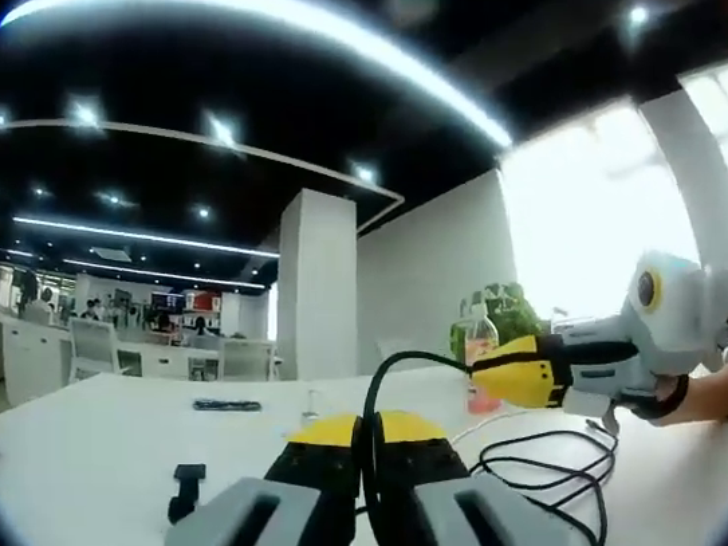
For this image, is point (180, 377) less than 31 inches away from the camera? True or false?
False

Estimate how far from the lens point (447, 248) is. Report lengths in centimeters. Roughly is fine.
307 centimeters

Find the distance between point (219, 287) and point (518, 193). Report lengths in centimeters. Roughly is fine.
530 centimeters

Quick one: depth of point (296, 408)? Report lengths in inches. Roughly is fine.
22 inches

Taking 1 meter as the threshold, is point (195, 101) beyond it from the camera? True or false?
True

